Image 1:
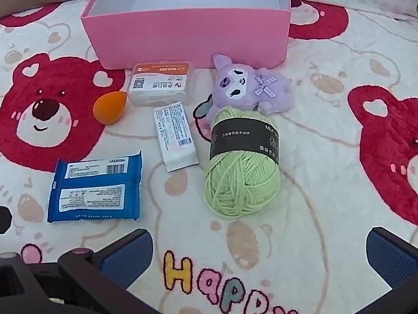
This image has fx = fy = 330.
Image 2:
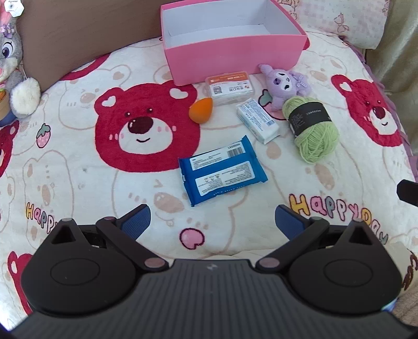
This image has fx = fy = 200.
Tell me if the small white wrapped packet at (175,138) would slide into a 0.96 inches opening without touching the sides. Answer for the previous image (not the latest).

No.

